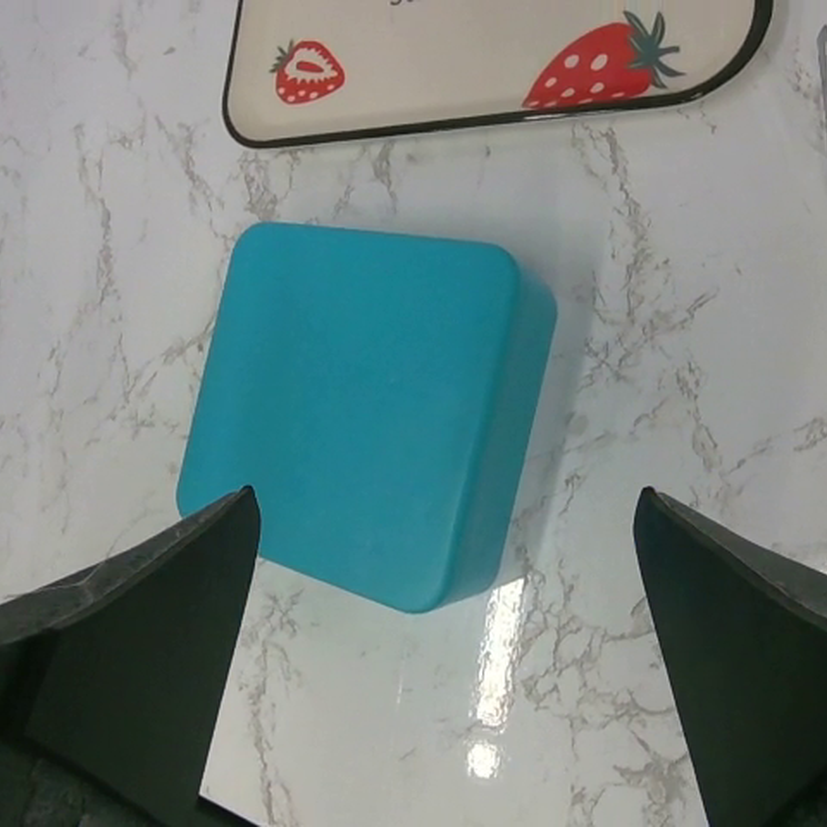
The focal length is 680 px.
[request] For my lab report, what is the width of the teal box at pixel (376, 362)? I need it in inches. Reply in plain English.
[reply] From the image, the width of the teal box at pixel (376, 362) is estimated at 7.5 in.
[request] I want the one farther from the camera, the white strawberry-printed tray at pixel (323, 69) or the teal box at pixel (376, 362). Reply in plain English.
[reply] Seen from the camera, of the white strawberry-printed tray at pixel (323, 69) and the teal box at pixel (376, 362) the further one is the white strawberry-printed tray.
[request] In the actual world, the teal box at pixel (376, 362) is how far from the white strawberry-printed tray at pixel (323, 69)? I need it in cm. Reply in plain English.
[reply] Between the teal box at pixel (376, 362) and the white strawberry-printed tray at pixel (323, 69), the distance is 24.7 cm.
